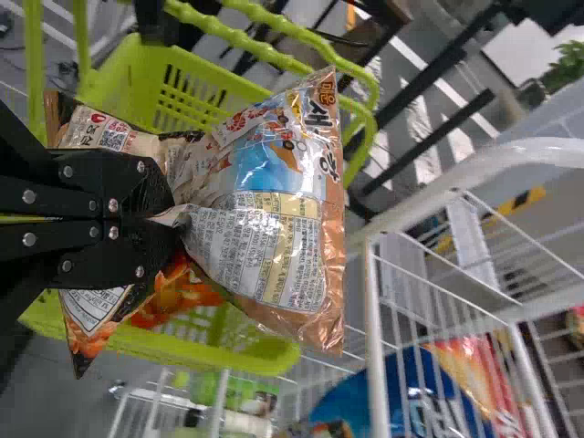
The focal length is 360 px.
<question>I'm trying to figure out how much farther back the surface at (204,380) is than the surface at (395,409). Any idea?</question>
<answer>29.6 cm</answer>
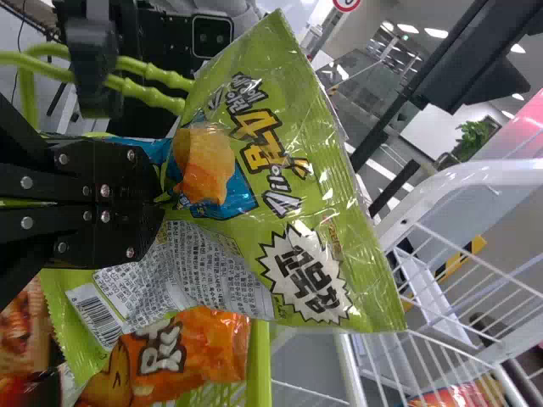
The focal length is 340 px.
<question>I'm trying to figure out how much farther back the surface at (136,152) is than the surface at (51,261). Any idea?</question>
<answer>3.2 cm</answer>
